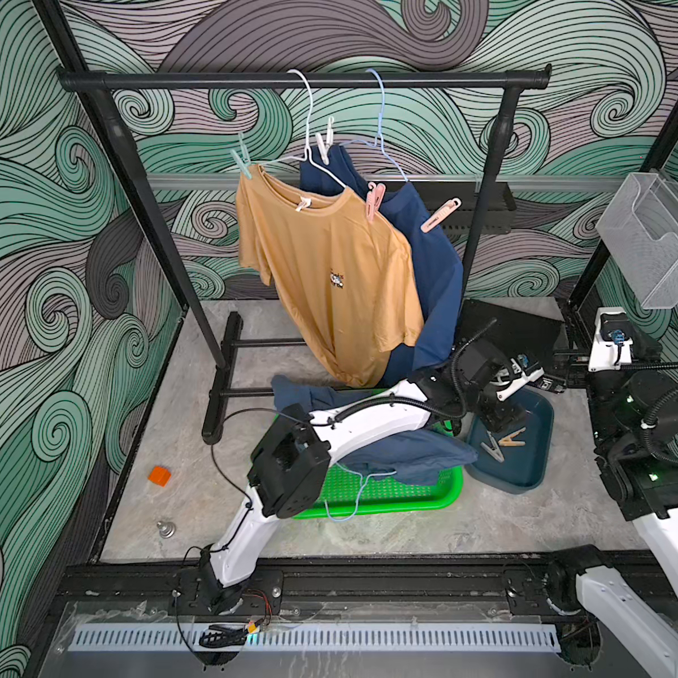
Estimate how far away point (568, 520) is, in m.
0.834
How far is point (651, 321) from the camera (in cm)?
96.3
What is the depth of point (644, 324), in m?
0.985
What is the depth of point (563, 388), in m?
1.003
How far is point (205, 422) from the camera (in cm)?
95.3
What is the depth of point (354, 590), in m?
0.761
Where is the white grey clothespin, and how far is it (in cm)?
(494, 449), 91.8 cm
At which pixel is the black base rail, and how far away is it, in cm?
(368, 590), 76.2 cm
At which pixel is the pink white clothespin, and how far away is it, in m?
(435, 218), 0.597 m
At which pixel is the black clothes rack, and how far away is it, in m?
(220, 392), 0.988 m
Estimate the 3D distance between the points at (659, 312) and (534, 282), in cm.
35.3
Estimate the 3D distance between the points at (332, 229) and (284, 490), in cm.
41.8
